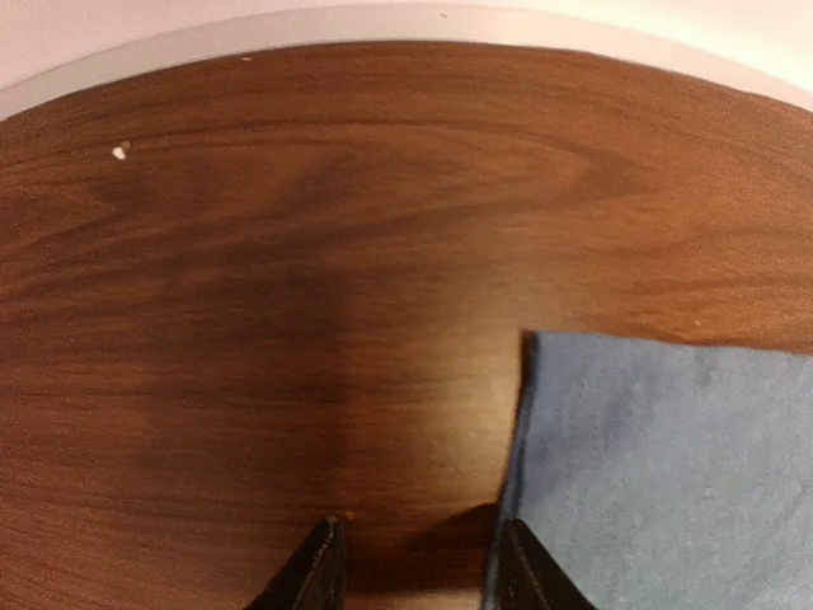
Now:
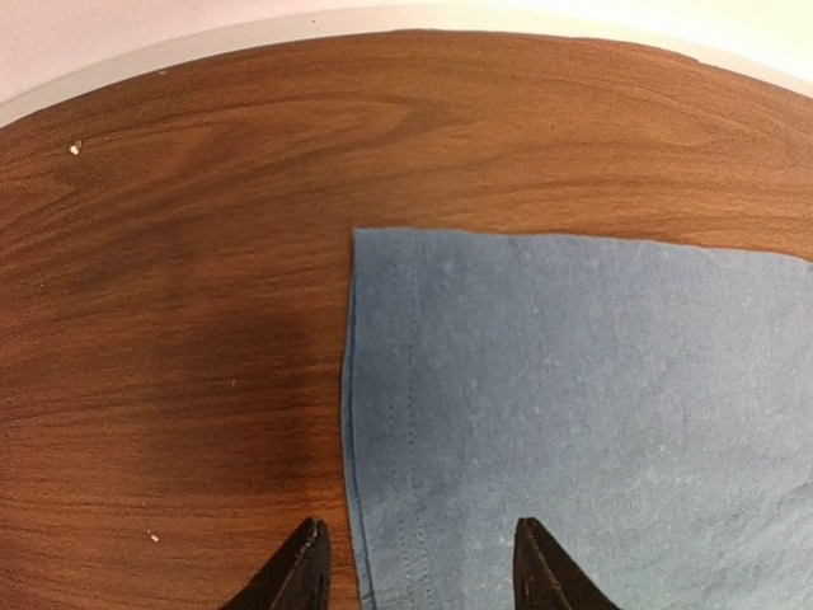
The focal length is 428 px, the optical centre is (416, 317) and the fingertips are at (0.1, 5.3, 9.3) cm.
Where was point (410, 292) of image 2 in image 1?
[593, 418]
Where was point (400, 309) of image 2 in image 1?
[580, 439]
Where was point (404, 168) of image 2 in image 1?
[585, 245]
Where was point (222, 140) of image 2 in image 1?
[336, 170]
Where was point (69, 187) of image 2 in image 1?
[112, 206]
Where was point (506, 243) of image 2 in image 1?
[695, 359]
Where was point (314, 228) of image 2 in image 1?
[469, 316]
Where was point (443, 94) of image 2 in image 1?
[623, 148]
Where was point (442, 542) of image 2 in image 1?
out of view
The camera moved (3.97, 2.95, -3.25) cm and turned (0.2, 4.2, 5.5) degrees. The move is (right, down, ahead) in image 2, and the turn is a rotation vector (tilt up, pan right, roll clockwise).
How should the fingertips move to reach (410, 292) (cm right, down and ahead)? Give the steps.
Match in image 1: (593, 418)
Lens distortion: large, but it mostly cancels out here
Corrected for the turn = (593, 418) rotated by (-0.2, -4.2, -5.5) degrees = (566, 401)
Disparity in x = 566 - 410 = 156 px
Pixels from centre = 566 - 416 = 150 px
Depth = (focal length × move right - pixels from centre × move ahead) / disparity = (428 × 3.97 - 150 × (-3.25)) / 156 = (1699.16 - (-487.5)) / 156 = 2186.66 / 156 = 14.0 cm
Right of the camera = (x - centre x) × depth / focal length = (410 - 416) × 14.0 / 428 = -0.2 cm
Down from the camera = (y - centre y) × depth / focal length = (292 - 317) × 14.0 / 428 = -0.8 cm
Offset = (right, down, depth) - fingertips = (-0.2, -0.8, 14.0) - (0.1, 5.3, 9.3) = (-0.3, -6.1, 4.7) cm
Would the fingertips close on that exact spot? no
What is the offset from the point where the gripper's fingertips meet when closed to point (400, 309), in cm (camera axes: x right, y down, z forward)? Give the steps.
Match in image 1: (580, 439)
Lens distortion: large, but it mostly cancels out here
Corrected for the turn = (580, 439) rotated by (-0.2, -4.2, -5.5) degrees = (556, 423)
Disparity in x = 556 - 400 = 156 px
Pixels from centre = 556 - 416 = 140 px
Depth = (focal length × move right - pixels from centre × move ahead) / disparity = (428 × 3.97 - 140 × (-3.25)) / 156 = (1699.16 - (-455)) / 156 = 2154.16 / 156 = 13.8 cm
Right of the camera = (x - centre x) × depth / focal length = (400 - 416) × 13.8 / 428 = -0.5 cm
Down from the camera = (y - centre y) × depth / focal length = (309 - 317) × 13.8 / 428 = -0.3 cm
Offset = (right, down, depth) - fingertips = (-0.5, -0.3, 13.8) - (0.1, 5.3, 9.3) = (-0.6, -5.6, 4.5) cm
Would the fingertips close on that exact spot? no
